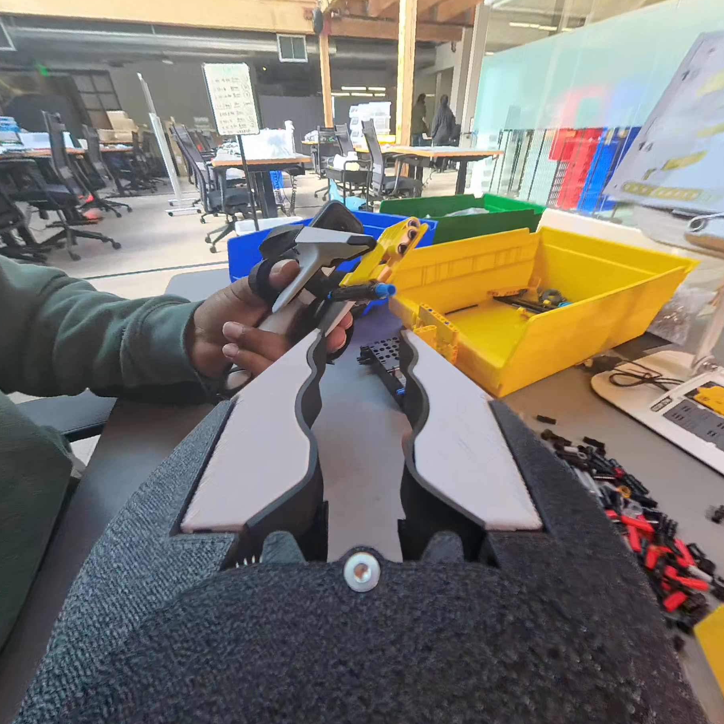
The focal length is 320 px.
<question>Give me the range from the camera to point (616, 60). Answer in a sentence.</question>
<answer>I'd say 11.0 ft.</answer>
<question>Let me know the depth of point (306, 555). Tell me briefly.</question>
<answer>Approximately 0.7 ft.</answer>
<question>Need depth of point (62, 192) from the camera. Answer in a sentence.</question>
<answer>I'd estimate 9.6 ft.</answer>
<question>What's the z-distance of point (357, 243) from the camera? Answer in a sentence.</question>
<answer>It's 0.5 ft away.</answer>
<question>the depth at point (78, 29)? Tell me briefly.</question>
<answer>Roughly 16.2 ft.</answer>
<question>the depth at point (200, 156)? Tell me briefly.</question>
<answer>10.2 ft.</answer>
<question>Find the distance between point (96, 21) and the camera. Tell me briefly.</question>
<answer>Approximately 16.1 ft.</answer>
